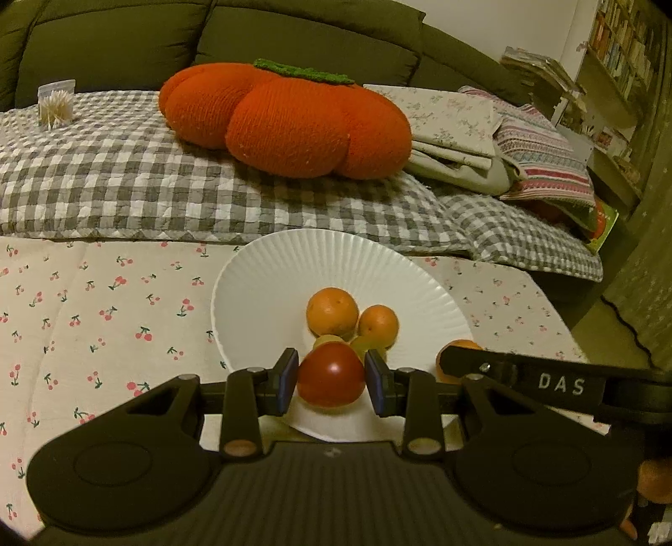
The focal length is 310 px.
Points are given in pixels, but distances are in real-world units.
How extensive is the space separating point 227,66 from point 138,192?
7.89 inches

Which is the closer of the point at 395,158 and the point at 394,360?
the point at 394,360

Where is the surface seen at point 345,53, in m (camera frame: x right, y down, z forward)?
(0.036, -0.595, 0.655)

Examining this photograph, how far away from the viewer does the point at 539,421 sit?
2.36 inches

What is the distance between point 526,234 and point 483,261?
16.5cm

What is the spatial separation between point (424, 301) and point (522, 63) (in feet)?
3.987

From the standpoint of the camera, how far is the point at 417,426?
69 mm

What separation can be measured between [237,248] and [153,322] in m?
0.120

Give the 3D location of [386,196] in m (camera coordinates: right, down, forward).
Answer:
(0.073, -0.114, 0.402)

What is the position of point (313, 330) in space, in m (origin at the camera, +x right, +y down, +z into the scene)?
(-0.014, 0.038, 0.242)

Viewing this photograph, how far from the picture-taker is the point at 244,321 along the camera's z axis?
0.212 metres

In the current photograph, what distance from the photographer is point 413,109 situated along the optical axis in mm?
575

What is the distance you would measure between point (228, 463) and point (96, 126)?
19.11 inches

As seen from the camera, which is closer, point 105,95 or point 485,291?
point 485,291

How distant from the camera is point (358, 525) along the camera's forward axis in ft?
0.131

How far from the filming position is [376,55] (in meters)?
0.671

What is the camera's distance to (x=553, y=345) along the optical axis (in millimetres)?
335

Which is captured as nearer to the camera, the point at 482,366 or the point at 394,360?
the point at 482,366

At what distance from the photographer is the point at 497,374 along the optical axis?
0.119m

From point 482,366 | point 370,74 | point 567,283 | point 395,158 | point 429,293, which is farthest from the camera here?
point 370,74

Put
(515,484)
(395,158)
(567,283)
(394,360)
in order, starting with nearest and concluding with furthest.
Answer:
1. (515,484)
2. (394,360)
3. (395,158)
4. (567,283)

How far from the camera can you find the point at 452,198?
0.555 meters

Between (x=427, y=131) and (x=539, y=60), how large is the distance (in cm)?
82.6
